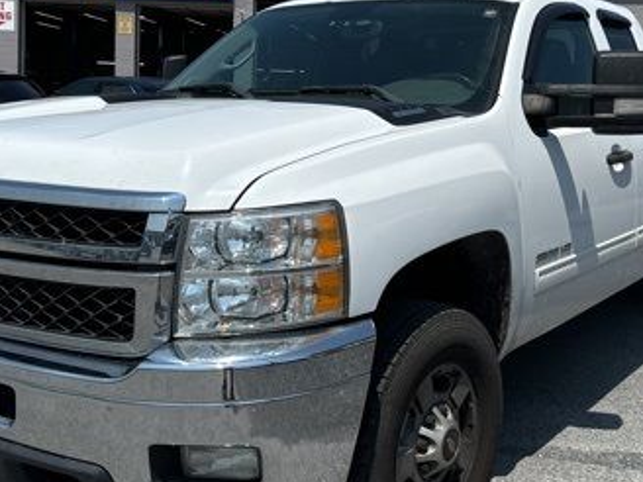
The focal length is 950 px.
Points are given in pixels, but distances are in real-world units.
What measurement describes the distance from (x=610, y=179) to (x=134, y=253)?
8.44 ft

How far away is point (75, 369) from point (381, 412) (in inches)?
33.7

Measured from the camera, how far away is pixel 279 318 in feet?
8.29

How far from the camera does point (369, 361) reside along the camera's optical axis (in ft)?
8.78

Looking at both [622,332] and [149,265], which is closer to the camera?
[149,265]

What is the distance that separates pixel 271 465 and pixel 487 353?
3.28 ft

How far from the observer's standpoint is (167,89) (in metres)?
4.28

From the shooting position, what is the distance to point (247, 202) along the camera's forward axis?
8.22 ft

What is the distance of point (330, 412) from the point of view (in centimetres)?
260

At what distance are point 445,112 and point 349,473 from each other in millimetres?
1348

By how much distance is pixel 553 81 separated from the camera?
163 inches

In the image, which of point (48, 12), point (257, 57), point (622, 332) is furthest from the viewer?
point (48, 12)

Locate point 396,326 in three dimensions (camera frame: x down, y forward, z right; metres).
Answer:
(0.26, 2.92, 0.23)

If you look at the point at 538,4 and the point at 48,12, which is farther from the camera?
the point at 48,12

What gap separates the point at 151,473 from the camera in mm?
2532

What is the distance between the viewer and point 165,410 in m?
2.46

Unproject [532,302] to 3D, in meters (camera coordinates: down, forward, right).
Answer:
(0.24, 3.68, 0.83)

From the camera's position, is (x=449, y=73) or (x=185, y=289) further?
(x=449, y=73)

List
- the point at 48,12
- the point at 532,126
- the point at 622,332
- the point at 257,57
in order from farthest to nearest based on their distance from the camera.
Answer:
1. the point at 48,12
2. the point at 622,332
3. the point at 257,57
4. the point at 532,126

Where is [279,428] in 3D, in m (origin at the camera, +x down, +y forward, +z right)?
(0.48, 2.51, -0.11)

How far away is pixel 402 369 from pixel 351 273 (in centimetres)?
39

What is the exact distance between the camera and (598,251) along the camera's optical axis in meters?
4.22

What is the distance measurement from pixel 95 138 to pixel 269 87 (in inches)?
52.7
